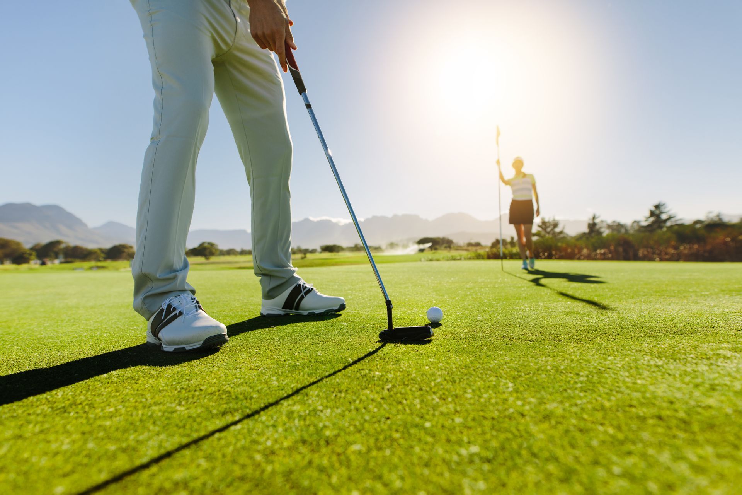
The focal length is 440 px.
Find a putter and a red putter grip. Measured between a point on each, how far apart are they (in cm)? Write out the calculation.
Putter: pixel (389, 331), depth ≈ 109.1 cm
Red putter grip: pixel (295, 70), depth ≈ 142.3 cm
Difference in the image plane ≈ 82.8 cm
Depth difference = 142.3 − 109.1 = 33.2 cm
Distance = √(difference in the image plane² + depth difference²) = √(82.8² + 33.2²) = 89.2 cm
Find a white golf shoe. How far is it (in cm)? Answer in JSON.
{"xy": [301, 302], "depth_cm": 147.1}
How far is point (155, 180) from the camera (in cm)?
113.8
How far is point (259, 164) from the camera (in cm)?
150.0
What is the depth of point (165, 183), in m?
1.141
